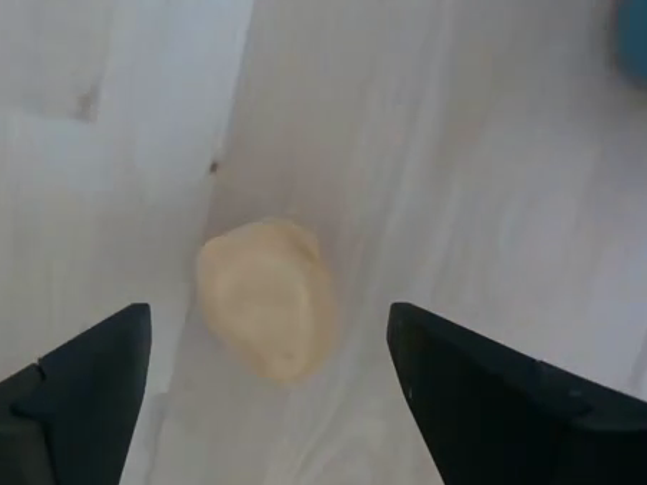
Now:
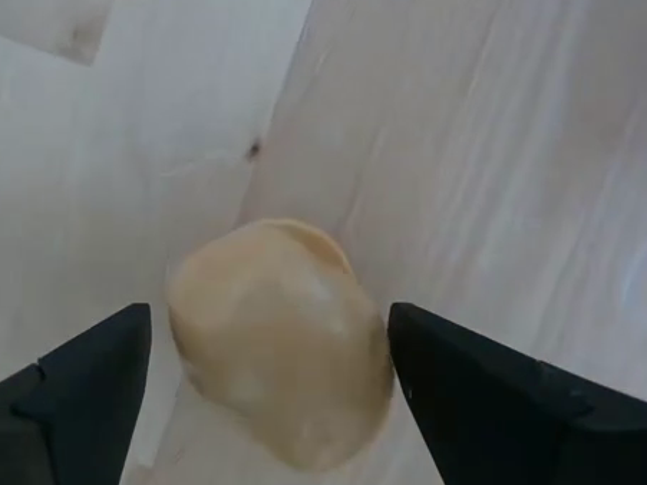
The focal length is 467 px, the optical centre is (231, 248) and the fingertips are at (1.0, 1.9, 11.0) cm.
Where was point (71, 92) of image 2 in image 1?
[83, 142]
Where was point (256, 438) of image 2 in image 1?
[245, 356]
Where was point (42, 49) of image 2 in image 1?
[60, 116]
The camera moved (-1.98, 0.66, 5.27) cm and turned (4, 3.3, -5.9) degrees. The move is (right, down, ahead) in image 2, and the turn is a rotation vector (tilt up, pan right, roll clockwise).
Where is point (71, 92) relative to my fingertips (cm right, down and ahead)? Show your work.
Same point in image 1: (83, 142)
Lens distortion: small
With the camera's turn undone = (83, 142) rotated by (-4, -3.3, 5.9) degrees = (65, 158)
Shift in y = 158 - 92 = 66 px
Pixels from centre = 158 - 248 = -90 px
Depth = (focal length · move down - pixels from centre · move ahead) / shift = (467 · 0.66 - (-90) · 5.27) / 66 = (308.22 - (-474.3)) / 66 = 782.52 / 66 = 11.9 cm
Right of the camera = (x - centre x) · depth / focal length = (71 - 231) · 11.9 / 467 = -4.1 cm
Down from the camera = (y - centre y) · depth / focal length = (92 - 248) · 11.9 / 467 = -4.0 cm
Offset = (right, down, depth) - fingertips = (-4.1, -4.0, 11.9) - (1.0, 1.9, 11.0) = (-5.1, -5.9, 0.9) cm
Between the fingers? no
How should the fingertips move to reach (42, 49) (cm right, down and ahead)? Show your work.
Same point in image 1: (60, 116)
Lens distortion: small
With the camera's turn undone = (60, 116) rotated by (-4, -3.3, 5.9) degrees = (45, 130)
Shift in y = 130 - 49 = 81 px
Pixels from centre = 130 - 248 = -118 px
Depth = (focal length · move down - pixels from centre · move ahead) / shift = (467 · 0.66 - (-118) · 5.27) / 81 = (308.22 - (-621.86)) / 81 = 930.08 / 81 = 11.5 cm
Right of the camera = (x - centre x) · depth / focal length = (42 - 231) · 11.5 / 467 = -4.7 cm
Down from the camera = (y - centre y) · depth / focal length = (49 - 248) · 11.5 / 467 = -4.9 cm
Offset = (right, down, depth) - fingertips = (-4.7, -4.9, 11.5) - (1.0, 1.9, 11.0) = (-5.7, -6.8, 0.5) cm
Between the fingers? no
